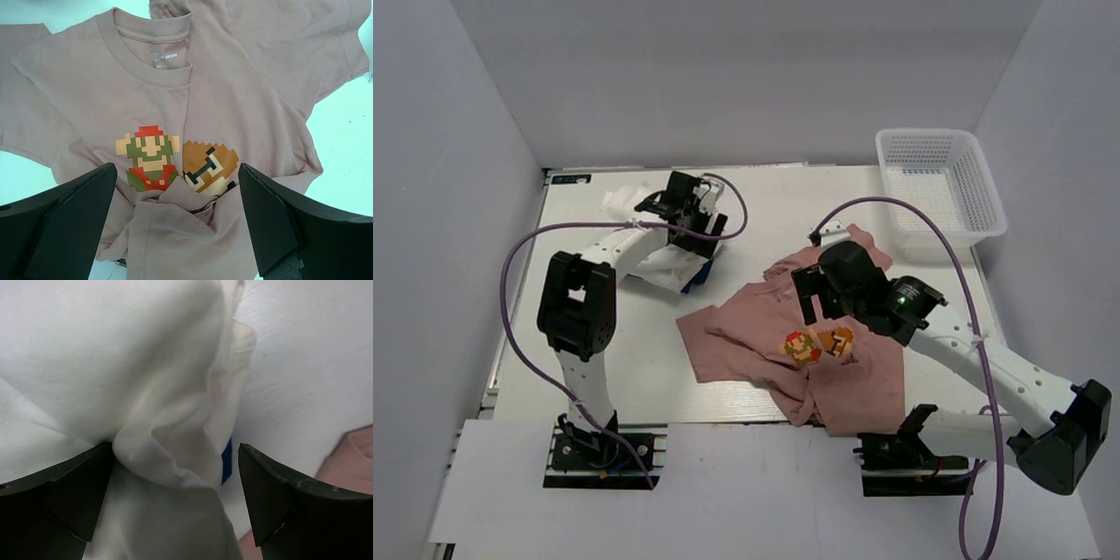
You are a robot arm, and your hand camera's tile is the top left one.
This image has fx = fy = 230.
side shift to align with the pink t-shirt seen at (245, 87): Right: 8.8cm
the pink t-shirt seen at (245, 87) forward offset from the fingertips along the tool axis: 18.1cm
